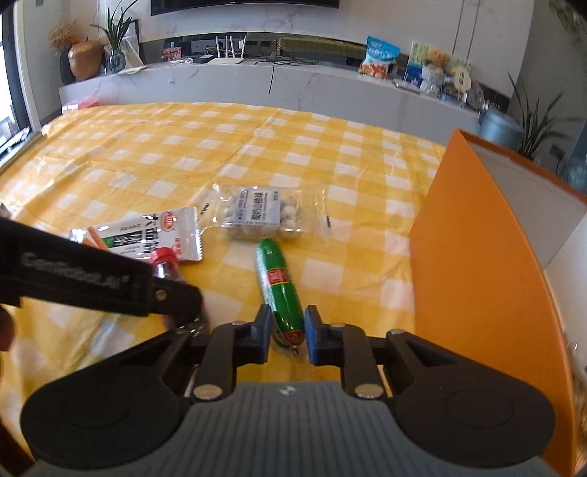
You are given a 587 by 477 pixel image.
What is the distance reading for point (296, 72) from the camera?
121.6 cm

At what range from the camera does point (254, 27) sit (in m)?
1.25

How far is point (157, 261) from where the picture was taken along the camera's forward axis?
18.2cm

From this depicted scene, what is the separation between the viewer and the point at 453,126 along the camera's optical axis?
3.865 feet

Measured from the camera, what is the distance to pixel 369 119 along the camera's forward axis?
4.308 ft

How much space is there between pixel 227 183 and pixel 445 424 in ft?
0.92

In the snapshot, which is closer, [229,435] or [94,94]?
[229,435]

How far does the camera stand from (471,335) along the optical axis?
0.362 feet

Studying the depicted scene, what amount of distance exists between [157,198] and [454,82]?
1.61m

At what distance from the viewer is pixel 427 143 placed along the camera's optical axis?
42.1 cm

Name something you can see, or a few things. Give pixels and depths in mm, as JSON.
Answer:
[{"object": "orange box", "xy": [473, 257], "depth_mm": 125}, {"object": "green sausage", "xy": [281, 294], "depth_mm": 148}]

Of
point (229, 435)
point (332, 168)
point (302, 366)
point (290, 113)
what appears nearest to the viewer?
point (229, 435)

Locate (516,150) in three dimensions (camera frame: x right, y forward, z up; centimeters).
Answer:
(113.3, 96.5, 48.7)

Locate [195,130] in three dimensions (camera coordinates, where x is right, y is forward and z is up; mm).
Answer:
(-143, 377, 179)

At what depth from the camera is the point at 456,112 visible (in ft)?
3.68

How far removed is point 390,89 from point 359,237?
129.4cm

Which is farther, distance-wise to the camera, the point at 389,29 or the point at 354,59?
the point at 354,59
